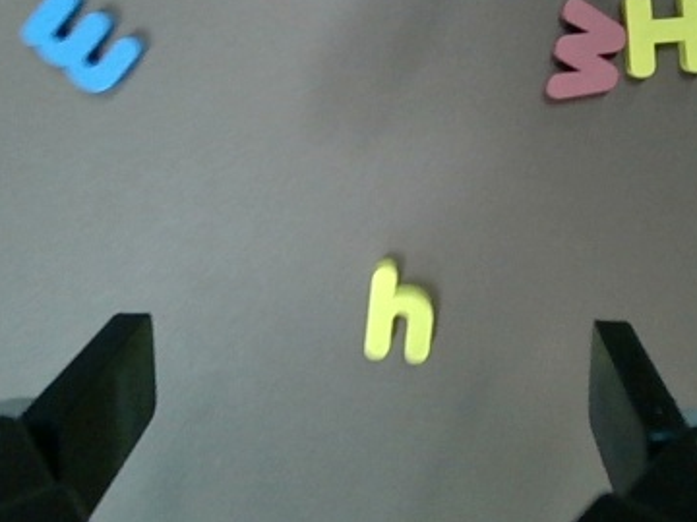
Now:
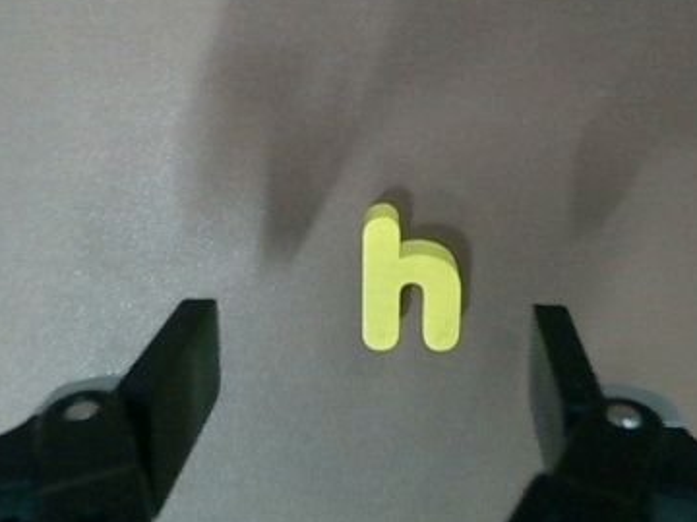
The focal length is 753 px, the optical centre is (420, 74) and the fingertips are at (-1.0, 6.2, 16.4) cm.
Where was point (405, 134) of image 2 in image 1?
[405, 215]
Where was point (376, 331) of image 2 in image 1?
[373, 346]
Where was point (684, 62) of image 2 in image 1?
[588, 184]
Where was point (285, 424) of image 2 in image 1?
[303, 409]
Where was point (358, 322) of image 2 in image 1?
[362, 339]
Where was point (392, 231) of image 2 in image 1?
[391, 277]
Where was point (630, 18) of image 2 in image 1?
[554, 154]
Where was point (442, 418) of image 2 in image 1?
[414, 411]
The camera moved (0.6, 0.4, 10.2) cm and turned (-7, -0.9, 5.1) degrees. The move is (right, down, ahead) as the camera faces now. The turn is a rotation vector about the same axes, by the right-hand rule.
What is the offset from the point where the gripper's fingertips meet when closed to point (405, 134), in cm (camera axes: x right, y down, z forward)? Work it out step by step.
Match in image 1: (405, 215)
Lens distortion: small, but the shift is too small to rely on once the turn is undone
Depth by eye ≈ 17.7 cm
Right of the camera = (x − centre x) × depth / focal length = (405 − 420) × 17.7 / 753 = -0.4 cm
Down from the camera = (y − centre y) × depth / focal length = (134 − 74) × 17.7 / 753 = 1.4 cm
From the fingertips = (right, down, depth) − fingertips = (-0.4, 1.4, 17.7) − (-1.0, 6.2, 16.4) = (0.6, -4.8, 1.3) cm
Between the fingers? no
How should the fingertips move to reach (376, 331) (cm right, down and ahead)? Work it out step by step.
Match in image 1: (373, 346)
Lens distortion: small
Without the rotation = (373, 346) rotated by (7, 0.9, -5.1) degrees = (406, 248)
Shift in y = 248 − 331 = -83 px
Pixels from centre = 248 − 74 = 174 px
Depth = (focal length × move down − pixels from centre × move ahead) / shift = (753 × 0.4 − 174 × 10.2) / (-83) = (301.2 − 1774.8) / (-83) = -1473.6 / (-83) = 17.8 cm
Right of the camera = (x − centre x) × depth / focal length = (376 − 420) × 17.8 / 753 = -1.0 cm
Down from the camera = (y − centre y) × depth / focal length = (331 − 74) × 17.8 / 753 = 6.1 cm
From the fingertips = (right, down, depth) − fingertips = (-1.0, 6.1, 17.8) − (-1.0, 6.2, 16.4) = (0.0, -0.1, 1.4) cm
Between the fingers? maybe
